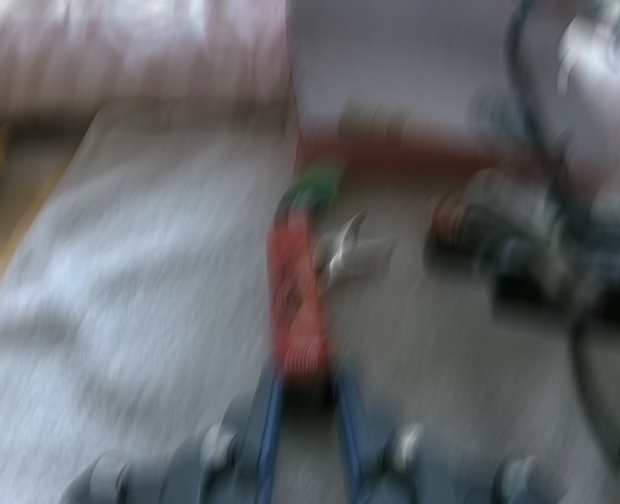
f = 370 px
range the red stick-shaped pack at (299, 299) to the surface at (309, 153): 9.8 cm
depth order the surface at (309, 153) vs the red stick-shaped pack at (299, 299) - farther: The surface at (309, 153)
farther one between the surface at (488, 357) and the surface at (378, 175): The surface at (378, 175)
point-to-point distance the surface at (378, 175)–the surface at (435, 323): 10.5 cm
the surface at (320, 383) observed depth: 12.0 cm
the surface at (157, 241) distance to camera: 18.0 cm
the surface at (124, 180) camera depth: 21.2 cm
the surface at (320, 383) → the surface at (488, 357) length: 8.1 cm
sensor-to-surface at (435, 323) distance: 15.8 cm
